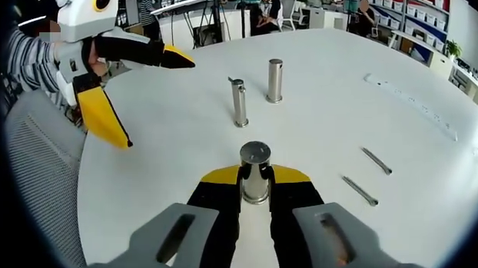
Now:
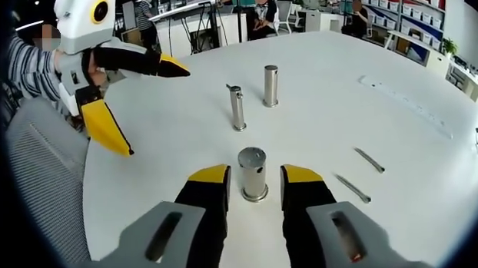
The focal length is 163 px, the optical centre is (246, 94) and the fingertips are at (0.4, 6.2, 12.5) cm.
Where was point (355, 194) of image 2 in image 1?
[361, 197]
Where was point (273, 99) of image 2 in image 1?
[277, 95]
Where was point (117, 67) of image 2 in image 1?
[119, 58]
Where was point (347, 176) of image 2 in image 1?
[354, 177]
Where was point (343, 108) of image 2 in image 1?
[348, 106]
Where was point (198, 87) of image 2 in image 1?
[201, 81]
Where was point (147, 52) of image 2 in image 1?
[151, 42]
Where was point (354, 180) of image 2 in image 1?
[361, 182]
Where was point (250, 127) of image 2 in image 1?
[253, 123]
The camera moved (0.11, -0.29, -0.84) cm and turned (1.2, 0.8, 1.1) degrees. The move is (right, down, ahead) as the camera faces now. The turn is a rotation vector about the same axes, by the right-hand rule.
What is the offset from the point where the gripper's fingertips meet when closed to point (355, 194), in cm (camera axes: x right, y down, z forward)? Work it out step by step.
Same point in image 1: (361, 197)
Lens distortion: too large to triangulate
Estimated depth ≈ 11.8 cm
Right of the camera ≈ 11.4 cm
Down from the camera ≈ 10.6 cm
From the fingertips = (right, down, depth) - fingertips = (11.4, 10.6, 11.8) - (0.4, 6.2, 12.5) = (11.0, 4.4, -0.7) cm
Between the fingers? no
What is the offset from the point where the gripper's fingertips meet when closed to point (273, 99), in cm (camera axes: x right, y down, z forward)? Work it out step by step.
Same point in image 1: (277, 95)
Lens distortion: small
With the camera's turn undone = (277, 95) rotated by (-1.2, -0.8, -1.1) degrees = (275, 98)
Parallax in x = 275 - 273 = 2 px, too small to triangulate
Estimated depth ≈ 25.6 cm
Right of the camera = (x - centre x) × depth / focal length = (273 - 246) × 25.6 / 163 = 4.2 cm
Down from the camera = (y - centre y) × depth / focal length = (99 - 94) × 25.6 / 163 = 0.8 cm
From the fingertips = (right, down, depth) - fingertips = (4.2, 0.8, 25.6) - (0.4, 6.2, 12.5) = (3.8, -5.4, 13.1) cm
Between the fingers? no
